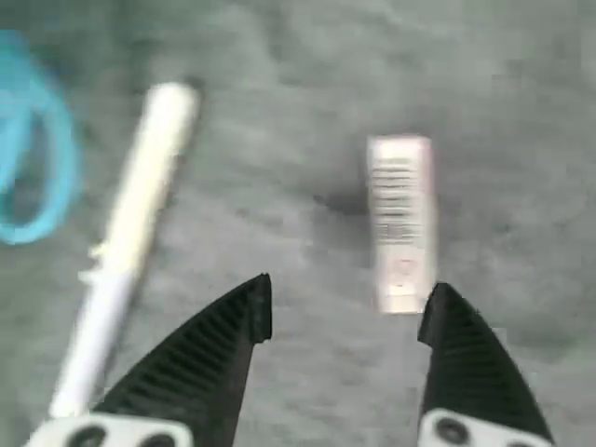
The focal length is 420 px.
> Compute the depth of the white pen at 130,241 in camera coordinates. No need to be exact. Tell me briefly.
Depth: 14 cm.
> Guess how far the point at 124,58 is from the lens. No need to be exact. Tell me briefly.
That's 13 cm.
> How much distance separates the camera from the small white eraser-like block at 399,218? No need to be exact. Tell me briefly.
Roughly 13 cm.
> In this picture, how far from the camera is the point at 29,106? No need to be exact. Tell me briefly.
Roughly 14 cm.
> The teal loop strap at 27,167 is how far from the camera? No need to be exact. Tell me briefly.
Roughly 15 cm from the viewpoint.
> Determine the distance from the teal loop strap at 27,167 to the point at 479,304. No need to be exact. Tell me briefly.
Approximately 17 cm.
> Is the point at 479,304 less than 20 cm from the camera?
Yes
